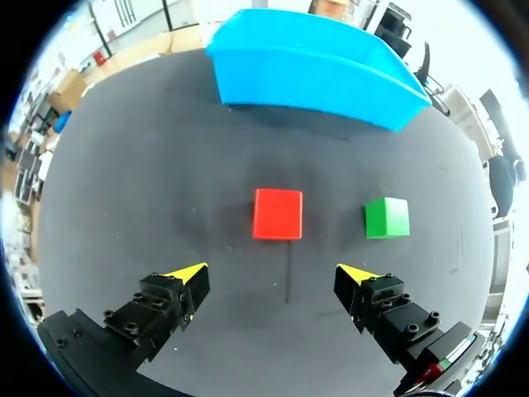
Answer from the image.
[INFO] the red cube at pixel (x=278, y=213) - width: 3.0 centimeters
[INFO] camera range to the red cube at pixel (x=278, y=213): 10.5 centimeters
[INFO] the green cube at pixel (x=388, y=217) ↔ the blue plastic box at pixel (x=314, y=69) distance: 13.2 centimeters
